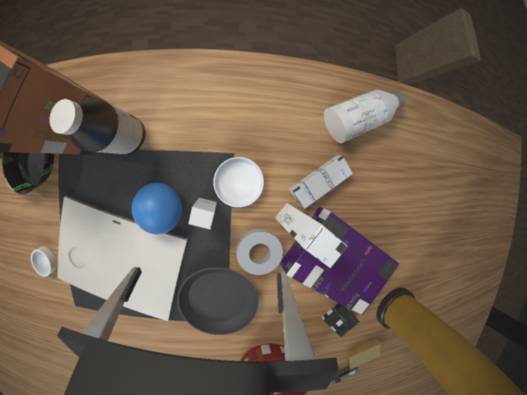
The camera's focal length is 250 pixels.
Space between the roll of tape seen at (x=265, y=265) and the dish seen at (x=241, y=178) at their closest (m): 0.040 m
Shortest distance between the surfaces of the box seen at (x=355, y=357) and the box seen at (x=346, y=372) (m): 0.015 m
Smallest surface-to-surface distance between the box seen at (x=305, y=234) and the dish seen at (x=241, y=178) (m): 0.043 m
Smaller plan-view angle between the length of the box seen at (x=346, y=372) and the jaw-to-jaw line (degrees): 18°
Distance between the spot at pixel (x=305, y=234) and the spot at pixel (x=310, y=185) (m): 0.113 m
